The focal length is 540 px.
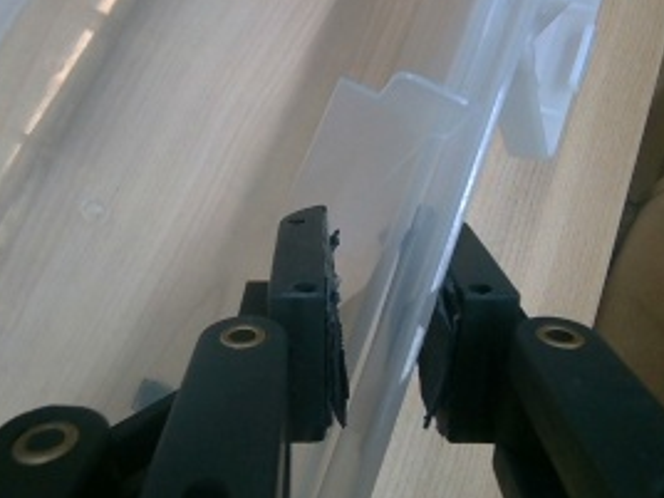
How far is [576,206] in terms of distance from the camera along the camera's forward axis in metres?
0.199

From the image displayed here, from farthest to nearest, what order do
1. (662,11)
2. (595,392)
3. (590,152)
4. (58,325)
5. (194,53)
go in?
(662,11)
(590,152)
(194,53)
(58,325)
(595,392)

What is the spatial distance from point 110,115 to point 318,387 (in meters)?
0.137

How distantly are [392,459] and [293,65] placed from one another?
13.5cm

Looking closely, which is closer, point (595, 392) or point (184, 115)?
point (595, 392)

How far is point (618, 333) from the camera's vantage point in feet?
0.616

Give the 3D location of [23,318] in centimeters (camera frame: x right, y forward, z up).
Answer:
(-9.0, 15.4, -2.0)

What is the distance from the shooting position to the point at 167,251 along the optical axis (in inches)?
6.55

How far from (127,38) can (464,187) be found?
0.148 metres

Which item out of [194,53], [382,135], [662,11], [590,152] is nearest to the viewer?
[382,135]

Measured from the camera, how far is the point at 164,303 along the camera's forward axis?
16.3 cm

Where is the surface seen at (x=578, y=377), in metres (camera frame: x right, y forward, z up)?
(0.027, 0.058, -0.014)

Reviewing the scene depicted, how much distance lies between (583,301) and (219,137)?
0.139 m

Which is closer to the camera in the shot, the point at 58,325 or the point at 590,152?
the point at 58,325

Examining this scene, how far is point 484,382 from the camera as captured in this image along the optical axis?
73 millimetres

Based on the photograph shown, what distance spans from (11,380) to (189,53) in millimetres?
115

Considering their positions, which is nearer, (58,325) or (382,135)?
(382,135)

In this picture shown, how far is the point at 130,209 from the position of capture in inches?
6.55

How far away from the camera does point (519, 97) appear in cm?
12.3

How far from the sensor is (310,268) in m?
0.072

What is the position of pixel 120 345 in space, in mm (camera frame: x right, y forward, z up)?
(-63, 158, -29)

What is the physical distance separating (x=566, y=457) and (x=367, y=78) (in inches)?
6.35

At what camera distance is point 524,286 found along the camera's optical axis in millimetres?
189
